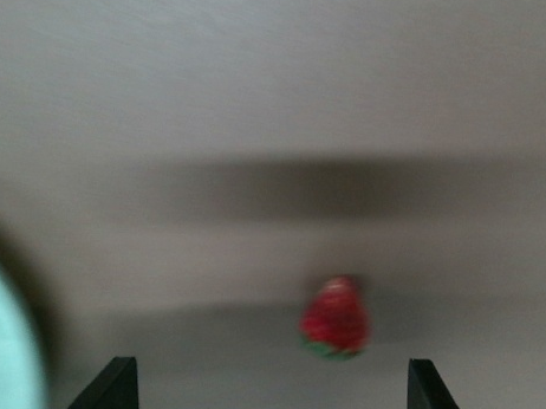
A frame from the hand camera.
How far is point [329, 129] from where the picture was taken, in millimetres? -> 205 mm from the camera.
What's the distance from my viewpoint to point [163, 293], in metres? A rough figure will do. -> Around 0.22 m.
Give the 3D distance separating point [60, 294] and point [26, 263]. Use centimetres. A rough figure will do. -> That's roughly 2 cm.
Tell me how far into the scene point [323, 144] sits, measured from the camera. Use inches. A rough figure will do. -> It's about 8 in away.
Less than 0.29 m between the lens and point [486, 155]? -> yes
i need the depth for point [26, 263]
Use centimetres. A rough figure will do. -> Its depth is about 22 cm.
